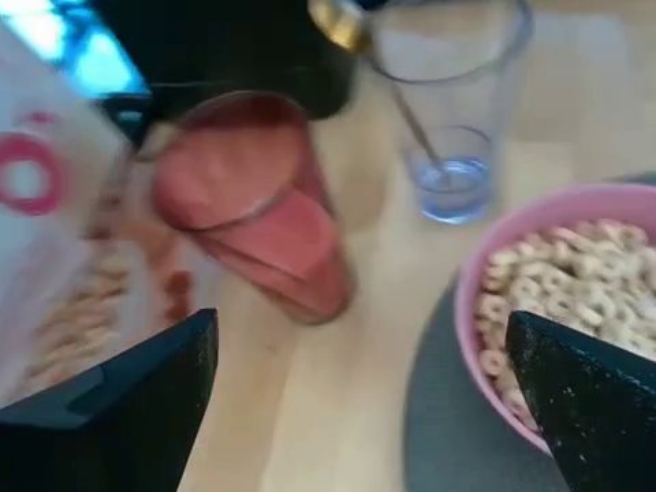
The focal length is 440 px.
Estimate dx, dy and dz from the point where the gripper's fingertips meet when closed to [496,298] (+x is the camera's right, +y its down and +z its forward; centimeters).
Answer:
(8.4, 0.9, 13.5)

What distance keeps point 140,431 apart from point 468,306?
0.20 m

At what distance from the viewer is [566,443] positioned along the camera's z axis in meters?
0.09

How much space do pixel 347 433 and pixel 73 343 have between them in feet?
0.58

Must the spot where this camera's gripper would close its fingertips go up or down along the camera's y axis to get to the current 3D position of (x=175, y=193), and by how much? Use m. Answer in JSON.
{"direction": "up", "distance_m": 0.049}

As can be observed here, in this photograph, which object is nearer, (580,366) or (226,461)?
(580,366)

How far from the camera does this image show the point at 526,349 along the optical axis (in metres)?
0.10

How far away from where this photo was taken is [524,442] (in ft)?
0.83

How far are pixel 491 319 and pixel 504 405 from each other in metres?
0.04

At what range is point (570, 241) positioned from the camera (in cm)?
24.5

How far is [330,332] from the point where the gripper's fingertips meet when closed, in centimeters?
22.1

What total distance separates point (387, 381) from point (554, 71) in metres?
0.31

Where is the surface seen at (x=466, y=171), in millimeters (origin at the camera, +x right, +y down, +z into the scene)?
(92, -50, 296)

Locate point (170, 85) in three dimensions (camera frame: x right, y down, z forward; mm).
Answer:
(-159, -161, 441)

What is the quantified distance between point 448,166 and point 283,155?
0.11 metres

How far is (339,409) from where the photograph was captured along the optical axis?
0.30 metres

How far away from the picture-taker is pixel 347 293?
317mm

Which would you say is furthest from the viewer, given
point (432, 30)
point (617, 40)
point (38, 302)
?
point (432, 30)

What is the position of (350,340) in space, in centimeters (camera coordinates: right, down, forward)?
(1.6, 6.8, 31.9)

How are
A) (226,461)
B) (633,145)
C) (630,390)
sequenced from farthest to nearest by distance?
(633,145)
(226,461)
(630,390)

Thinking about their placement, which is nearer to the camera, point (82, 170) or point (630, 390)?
point (630, 390)

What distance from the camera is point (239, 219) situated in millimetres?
199

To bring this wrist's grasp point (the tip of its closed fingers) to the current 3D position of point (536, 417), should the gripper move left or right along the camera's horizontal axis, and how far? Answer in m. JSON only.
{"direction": "right", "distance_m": 0.036}

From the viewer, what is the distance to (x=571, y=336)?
8.9 cm

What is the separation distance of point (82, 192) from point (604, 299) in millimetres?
280

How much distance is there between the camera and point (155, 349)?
0.08 meters

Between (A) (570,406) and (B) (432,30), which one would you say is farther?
(B) (432,30)
